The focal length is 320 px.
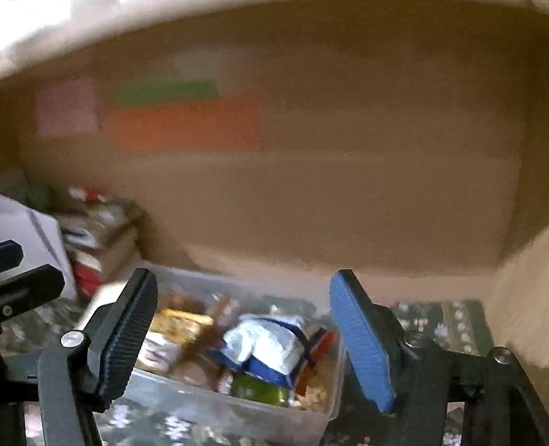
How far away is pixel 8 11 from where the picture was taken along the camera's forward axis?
0.162 m

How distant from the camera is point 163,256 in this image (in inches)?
18.87

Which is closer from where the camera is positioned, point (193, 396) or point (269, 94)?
point (193, 396)

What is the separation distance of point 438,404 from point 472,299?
1.354 ft

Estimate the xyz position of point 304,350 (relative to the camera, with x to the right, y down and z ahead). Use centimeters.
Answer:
(2.7, 10.8, 25.7)

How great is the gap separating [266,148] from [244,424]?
0.291 metres

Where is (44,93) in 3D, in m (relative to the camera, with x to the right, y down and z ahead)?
(-0.366, -0.202, 0.388)

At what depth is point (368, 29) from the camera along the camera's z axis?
0.898ft

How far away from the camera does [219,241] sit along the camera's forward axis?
44.0cm

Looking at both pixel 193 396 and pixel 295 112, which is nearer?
pixel 193 396

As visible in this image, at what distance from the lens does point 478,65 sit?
0.260 metres

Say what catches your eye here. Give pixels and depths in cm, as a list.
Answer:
- blue-and-white packet (267, 347): 24.1 cm

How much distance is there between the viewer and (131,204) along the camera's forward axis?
441mm

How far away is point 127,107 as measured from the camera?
1.228 feet

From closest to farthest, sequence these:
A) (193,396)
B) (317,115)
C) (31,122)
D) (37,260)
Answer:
(193,396) < (317,115) < (37,260) < (31,122)

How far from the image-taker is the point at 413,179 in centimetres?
33.8

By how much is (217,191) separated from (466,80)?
0.325 meters

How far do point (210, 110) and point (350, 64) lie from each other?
16.9cm
